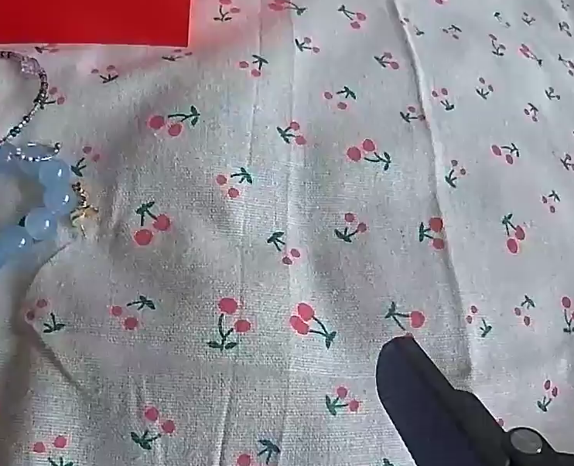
Question: i need the depth for pixel x=15, y=362
Answer: about 0.128 metres

Question: What's the camera's distance to pixel x=199, y=11?
Answer: about 0.208 metres

Question: distance pixel x=60, y=413 and pixel x=534, y=124
Answer: about 0.253 metres

Question: Would you say pixel x=534, y=124 or pixel x=32, y=270 is farther from the camera?
Answer: pixel x=534, y=124

Question: Say the depth of pixel x=348, y=427.
Answer: about 0.143 metres

Question: Farther one, pixel x=250, y=0 or pixel x=60, y=413?
Answer: pixel x=250, y=0

Question: In three-dimensional space, how far apart are pixel x=15, y=362 and pixel x=199, y=11?
Answer: about 0.175 metres

